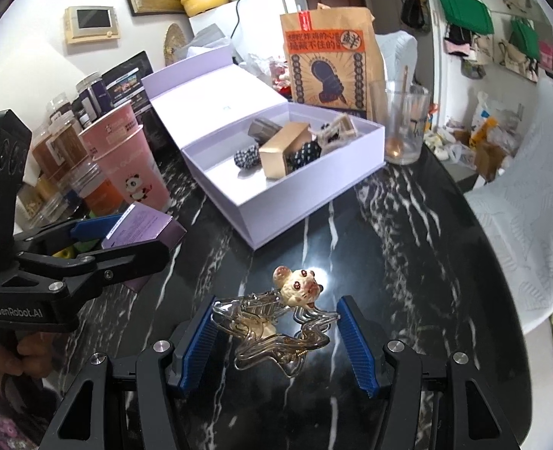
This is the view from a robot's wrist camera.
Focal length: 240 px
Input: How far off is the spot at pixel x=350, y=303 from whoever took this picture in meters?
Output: Estimated at 0.107 metres.
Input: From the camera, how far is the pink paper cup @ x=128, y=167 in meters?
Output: I'd estimate 0.257 metres.
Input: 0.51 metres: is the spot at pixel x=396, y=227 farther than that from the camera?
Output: No.
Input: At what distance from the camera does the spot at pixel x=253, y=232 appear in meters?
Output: I'd estimate 0.231 metres.
